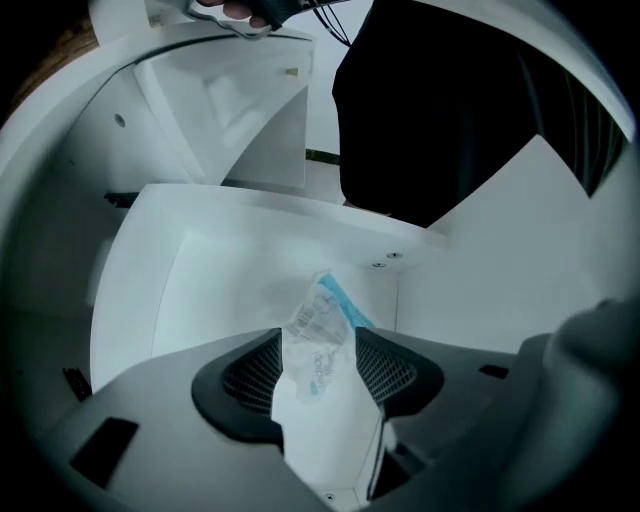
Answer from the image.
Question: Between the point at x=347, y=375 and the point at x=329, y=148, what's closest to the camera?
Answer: The point at x=347, y=375

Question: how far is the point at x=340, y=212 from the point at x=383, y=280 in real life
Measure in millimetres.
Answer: 102 mm

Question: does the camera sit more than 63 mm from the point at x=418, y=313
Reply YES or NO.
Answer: YES

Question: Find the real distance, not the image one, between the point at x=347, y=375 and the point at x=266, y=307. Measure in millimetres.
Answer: 114 mm

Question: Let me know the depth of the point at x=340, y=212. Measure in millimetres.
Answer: 106 mm

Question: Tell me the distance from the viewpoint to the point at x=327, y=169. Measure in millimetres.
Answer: 978 mm

